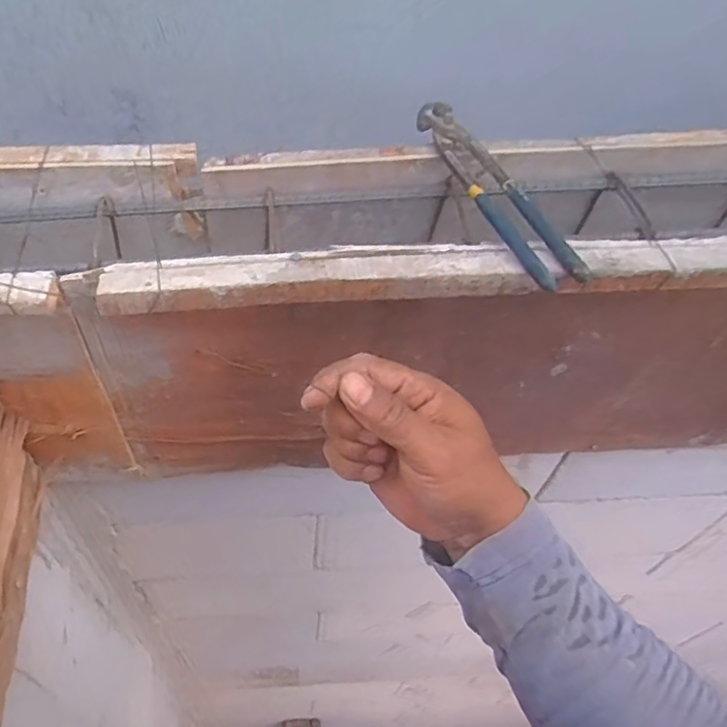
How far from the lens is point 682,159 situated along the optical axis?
1.952ft

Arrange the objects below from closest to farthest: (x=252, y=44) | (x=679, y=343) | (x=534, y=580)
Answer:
(x=534, y=580) → (x=679, y=343) → (x=252, y=44)

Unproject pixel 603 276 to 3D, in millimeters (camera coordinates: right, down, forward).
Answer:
(171, -62, 477)

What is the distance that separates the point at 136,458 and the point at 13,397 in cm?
14.8

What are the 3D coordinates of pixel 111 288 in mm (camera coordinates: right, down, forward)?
(-186, -55, 416)

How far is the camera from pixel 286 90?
1182mm

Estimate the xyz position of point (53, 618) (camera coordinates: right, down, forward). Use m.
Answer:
(-0.374, 0.309, 0.649)

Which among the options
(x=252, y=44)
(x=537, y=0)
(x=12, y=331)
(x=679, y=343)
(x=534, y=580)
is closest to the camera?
(x=534, y=580)

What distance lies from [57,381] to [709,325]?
58.4cm

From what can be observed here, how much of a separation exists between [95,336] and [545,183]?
422 millimetres

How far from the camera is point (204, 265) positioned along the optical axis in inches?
17.52

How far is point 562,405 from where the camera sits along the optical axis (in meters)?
0.661

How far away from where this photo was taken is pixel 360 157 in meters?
0.540

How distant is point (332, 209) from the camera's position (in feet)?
1.867

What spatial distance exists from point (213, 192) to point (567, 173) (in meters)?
0.317

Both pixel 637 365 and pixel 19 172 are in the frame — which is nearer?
pixel 19 172

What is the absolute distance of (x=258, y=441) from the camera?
25.19 inches

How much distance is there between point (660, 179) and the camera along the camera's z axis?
597 millimetres

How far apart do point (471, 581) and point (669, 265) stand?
28.1 centimetres

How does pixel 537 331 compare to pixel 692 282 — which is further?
pixel 537 331

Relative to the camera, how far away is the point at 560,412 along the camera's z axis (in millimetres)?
670

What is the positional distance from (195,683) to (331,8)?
1.515 metres

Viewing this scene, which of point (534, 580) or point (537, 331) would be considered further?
point (537, 331)
